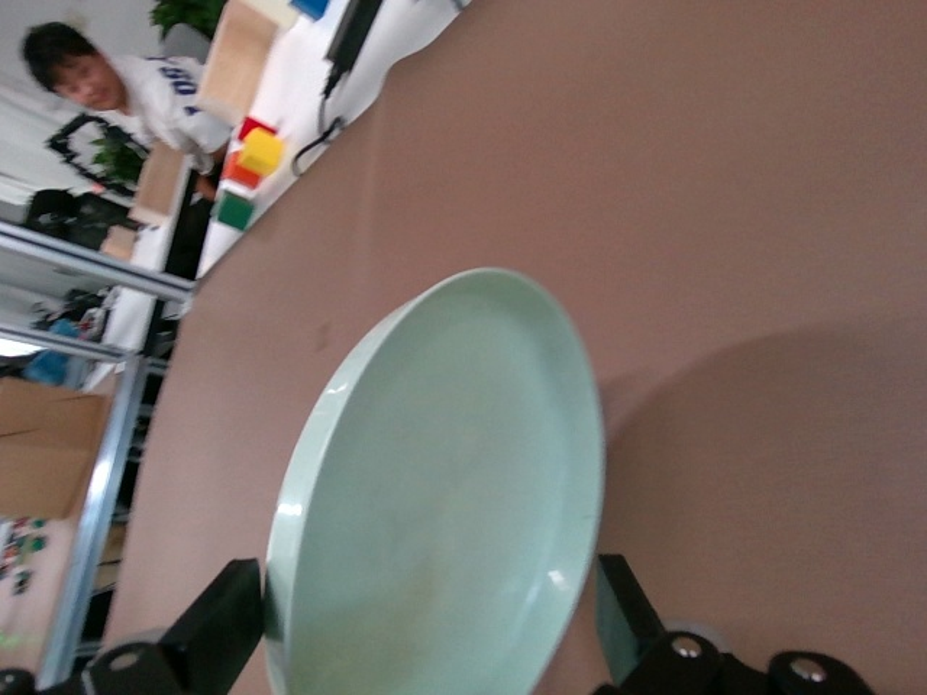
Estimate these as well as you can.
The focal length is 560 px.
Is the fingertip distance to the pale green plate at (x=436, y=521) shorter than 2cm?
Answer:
no
